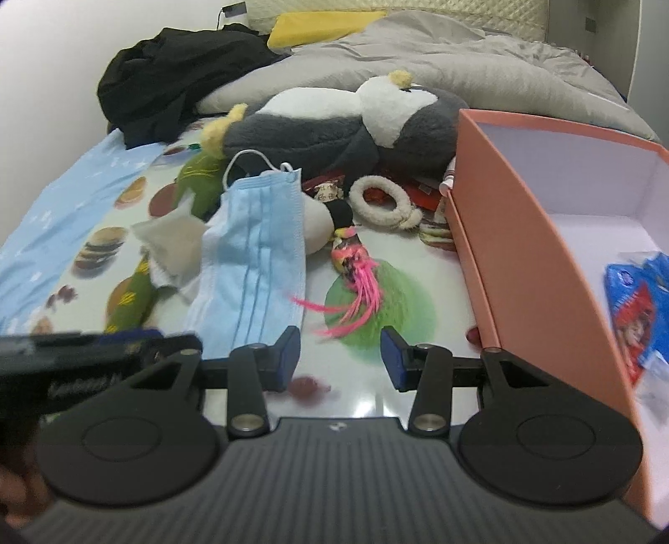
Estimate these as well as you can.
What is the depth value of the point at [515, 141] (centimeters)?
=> About 24.7 centimeters
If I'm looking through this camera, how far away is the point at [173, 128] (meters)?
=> About 0.543 meters
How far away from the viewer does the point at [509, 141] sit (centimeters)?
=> About 24.9 centimeters
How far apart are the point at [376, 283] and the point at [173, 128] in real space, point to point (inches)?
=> About 22.1 inches
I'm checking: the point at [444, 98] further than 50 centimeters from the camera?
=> No
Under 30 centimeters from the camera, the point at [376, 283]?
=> Yes
